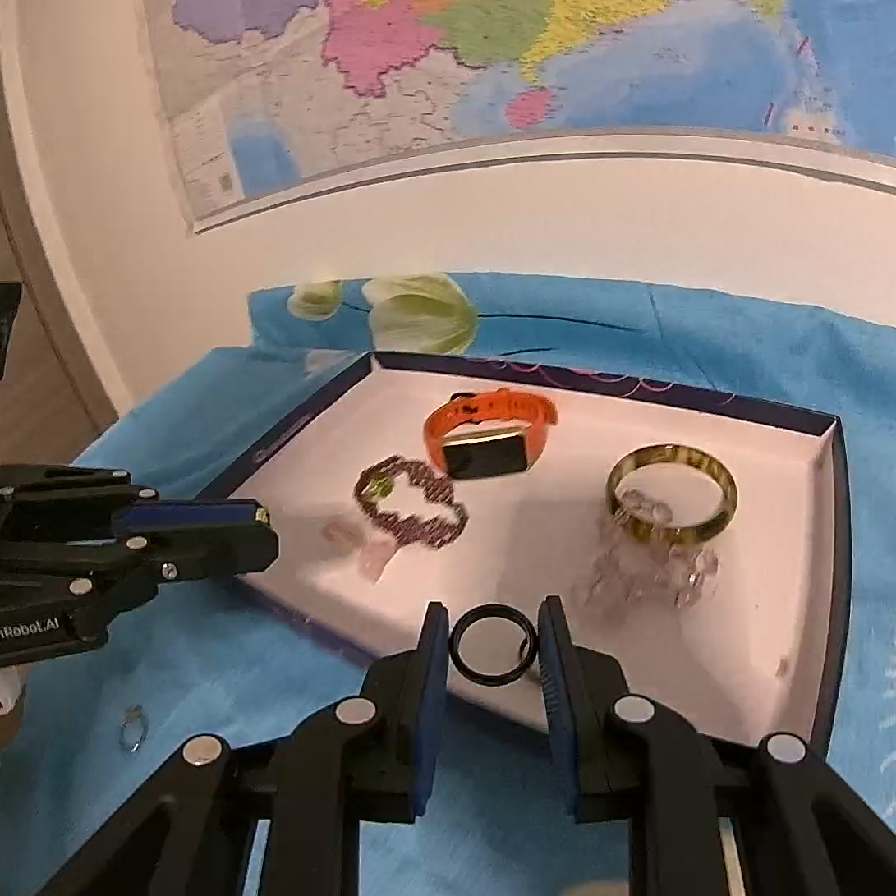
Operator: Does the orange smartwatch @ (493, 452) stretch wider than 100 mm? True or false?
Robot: false
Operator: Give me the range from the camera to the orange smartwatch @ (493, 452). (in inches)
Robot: ~9.8 in
